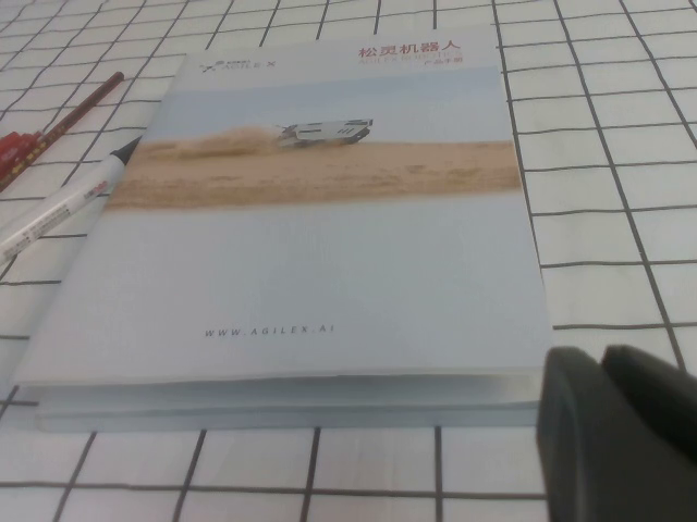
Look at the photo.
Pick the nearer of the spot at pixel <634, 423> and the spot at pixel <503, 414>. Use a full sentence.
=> When the spot at pixel <634, 423> and the spot at pixel <503, 414> are compared by distance to the camera, the closer is the spot at pixel <634, 423>.
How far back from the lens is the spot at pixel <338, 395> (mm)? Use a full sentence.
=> The camera's distance to the spot at pixel <338, 395> comes out to 264 millimeters.
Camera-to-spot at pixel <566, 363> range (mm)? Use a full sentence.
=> From where the picture was taken, the spot at pixel <566, 363> is about 105 millimeters away.
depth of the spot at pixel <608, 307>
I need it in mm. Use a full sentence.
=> From where the picture was taken, the spot at pixel <608, 307> is about 287 millimeters away.
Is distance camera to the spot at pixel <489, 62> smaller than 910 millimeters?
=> Yes.
